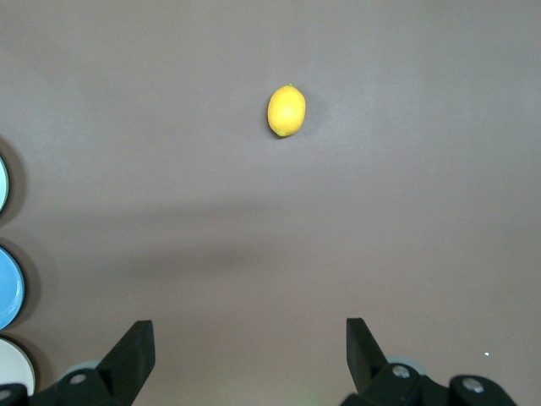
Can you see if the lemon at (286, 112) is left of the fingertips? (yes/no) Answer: No.
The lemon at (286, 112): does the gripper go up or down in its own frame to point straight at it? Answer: Up.
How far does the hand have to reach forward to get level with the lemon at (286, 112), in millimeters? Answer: 392 millimeters.
